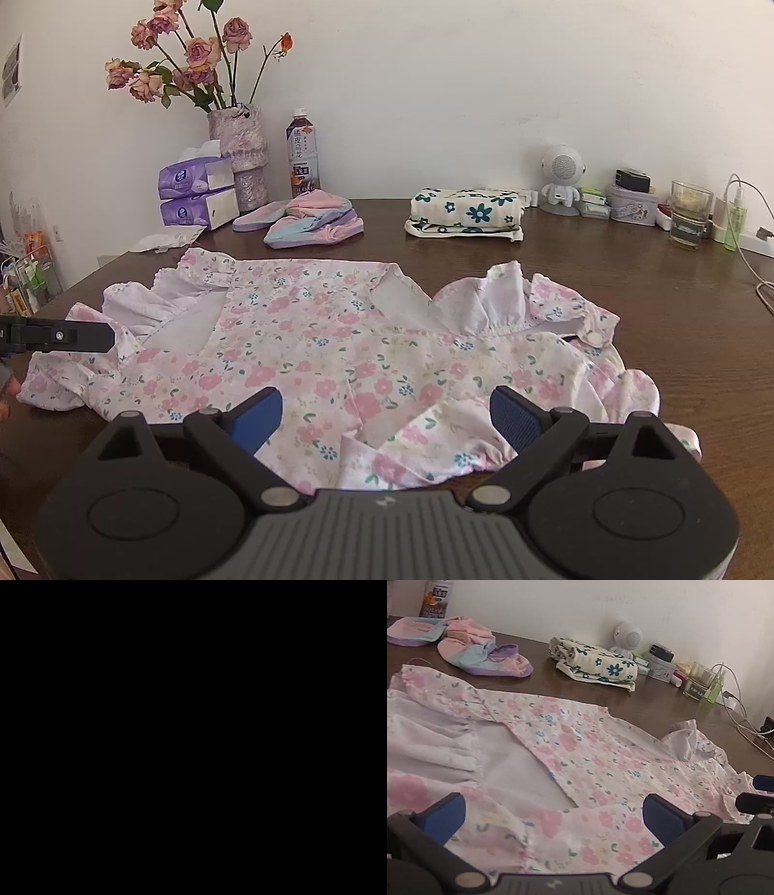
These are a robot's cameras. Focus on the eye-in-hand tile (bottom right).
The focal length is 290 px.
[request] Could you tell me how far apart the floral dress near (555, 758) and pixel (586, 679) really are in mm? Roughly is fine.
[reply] approx. 306 mm
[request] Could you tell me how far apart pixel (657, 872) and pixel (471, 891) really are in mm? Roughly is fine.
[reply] approx. 45 mm
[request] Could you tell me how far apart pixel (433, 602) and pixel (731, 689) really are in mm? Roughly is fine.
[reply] approx. 1205 mm
